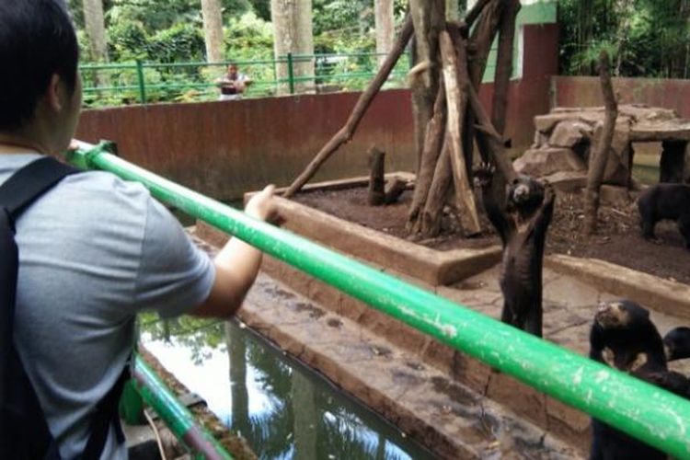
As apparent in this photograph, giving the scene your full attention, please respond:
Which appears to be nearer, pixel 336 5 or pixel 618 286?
pixel 618 286

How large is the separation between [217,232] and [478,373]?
394cm

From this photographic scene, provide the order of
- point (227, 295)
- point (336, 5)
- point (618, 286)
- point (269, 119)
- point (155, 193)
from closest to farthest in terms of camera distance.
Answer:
point (227, 295)
point (155, 193)
point (618, 286)
point (269, 119)
point (336, 5)

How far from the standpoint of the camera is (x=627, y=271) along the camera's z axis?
15.6 feet

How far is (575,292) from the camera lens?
4816mm

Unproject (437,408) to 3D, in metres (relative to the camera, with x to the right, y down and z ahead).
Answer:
(0.51, 0.98, 3.89)

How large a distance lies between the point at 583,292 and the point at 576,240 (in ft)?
3.66

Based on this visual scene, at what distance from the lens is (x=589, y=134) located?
7.88 metres

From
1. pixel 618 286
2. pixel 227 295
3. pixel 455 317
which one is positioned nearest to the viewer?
pixel 455 317

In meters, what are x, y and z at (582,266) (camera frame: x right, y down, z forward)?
(1.66, 0.25, 4.96)

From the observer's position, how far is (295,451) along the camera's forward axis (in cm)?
403

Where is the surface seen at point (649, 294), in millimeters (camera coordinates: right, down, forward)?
(1910, 406, 4445)

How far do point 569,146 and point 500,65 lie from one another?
2.04 meters

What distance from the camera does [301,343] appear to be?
489 cm

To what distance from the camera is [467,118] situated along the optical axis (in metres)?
6.01

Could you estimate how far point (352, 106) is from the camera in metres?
10.9

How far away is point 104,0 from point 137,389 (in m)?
21.9

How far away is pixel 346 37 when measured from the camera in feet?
75.3

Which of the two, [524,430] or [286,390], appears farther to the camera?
[286,390]

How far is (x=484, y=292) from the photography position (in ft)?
15.9

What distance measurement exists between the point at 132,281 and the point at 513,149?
12.4m

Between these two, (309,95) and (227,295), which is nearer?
(227,295)

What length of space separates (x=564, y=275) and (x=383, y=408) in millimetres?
1811
